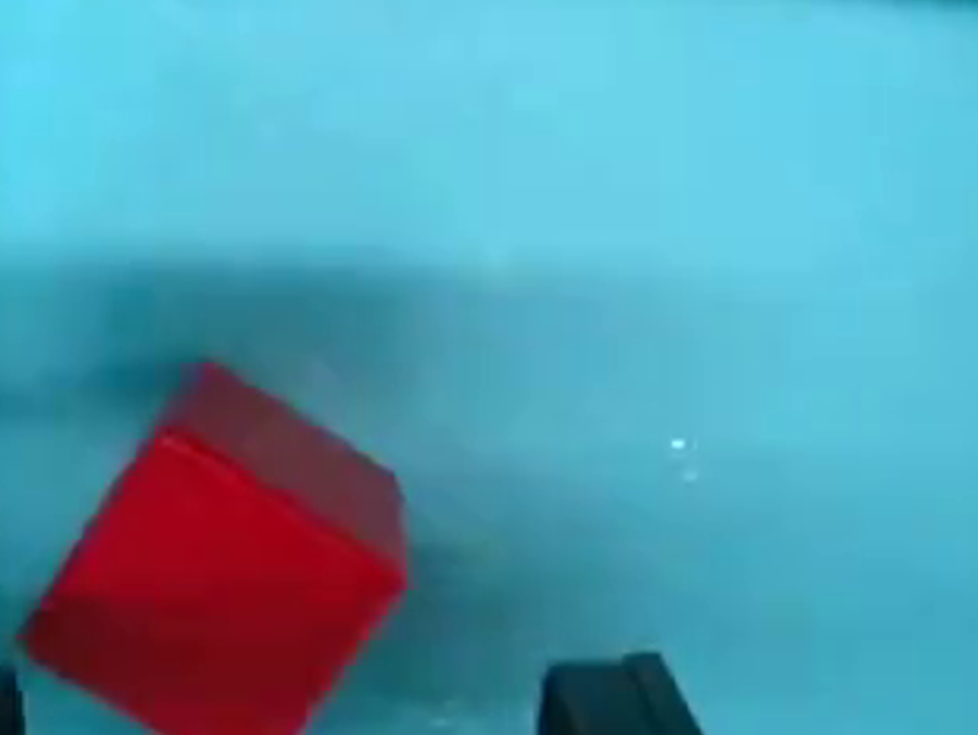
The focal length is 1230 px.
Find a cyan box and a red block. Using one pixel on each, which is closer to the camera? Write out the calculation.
Cyan box: at (768, 257), depth ≈ 24.3 cm
Red block: at (216, 566), depth ≈ 19.8 cm
Comparison: 19.8 < 24.3
Closer: red block
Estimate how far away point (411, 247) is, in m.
0.240
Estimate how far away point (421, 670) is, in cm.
25.8
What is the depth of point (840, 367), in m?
0.248
